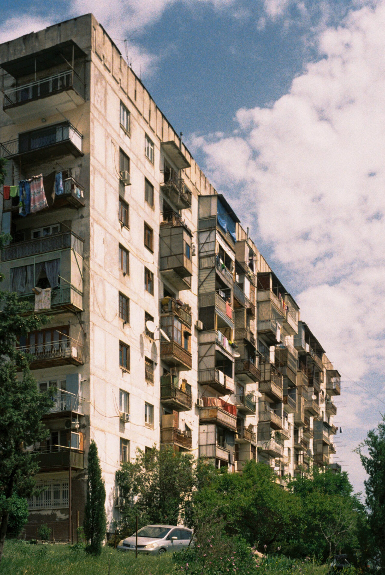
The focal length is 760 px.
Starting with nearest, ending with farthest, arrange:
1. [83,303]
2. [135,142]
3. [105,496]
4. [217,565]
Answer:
1. [217,565]
2. [105,496]
3. [83,303]
4. [135,142]

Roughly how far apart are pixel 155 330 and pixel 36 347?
8905 mm

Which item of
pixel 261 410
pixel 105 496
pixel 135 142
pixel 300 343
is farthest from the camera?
pixel 300 343

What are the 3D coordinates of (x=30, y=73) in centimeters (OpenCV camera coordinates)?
(-875, -1157, 4091)

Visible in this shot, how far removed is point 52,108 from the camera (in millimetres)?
39375

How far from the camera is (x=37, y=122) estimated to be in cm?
4016

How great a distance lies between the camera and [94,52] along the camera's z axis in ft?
131

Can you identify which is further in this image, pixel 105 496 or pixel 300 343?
pixel 300 343

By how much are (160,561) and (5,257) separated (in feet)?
58.6

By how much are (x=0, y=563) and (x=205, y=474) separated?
60.0ft

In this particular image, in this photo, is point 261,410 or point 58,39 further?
point 261,410

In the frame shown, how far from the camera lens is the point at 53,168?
3909 cm

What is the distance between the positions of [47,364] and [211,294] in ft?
58.4

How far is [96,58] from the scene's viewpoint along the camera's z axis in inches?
1582

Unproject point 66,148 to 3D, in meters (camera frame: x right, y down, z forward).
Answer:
(-6.29, -6.95, 37.84)

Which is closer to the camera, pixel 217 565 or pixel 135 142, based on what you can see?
pixel 217 565

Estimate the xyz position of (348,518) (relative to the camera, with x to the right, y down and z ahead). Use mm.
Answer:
(7592, 11231, 36719)

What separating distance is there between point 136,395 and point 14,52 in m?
19.7

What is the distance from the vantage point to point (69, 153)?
125 feet

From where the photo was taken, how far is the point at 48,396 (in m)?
24.0

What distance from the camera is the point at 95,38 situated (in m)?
40.2

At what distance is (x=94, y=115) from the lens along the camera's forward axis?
39.4 meters

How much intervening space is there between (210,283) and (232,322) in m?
4.13
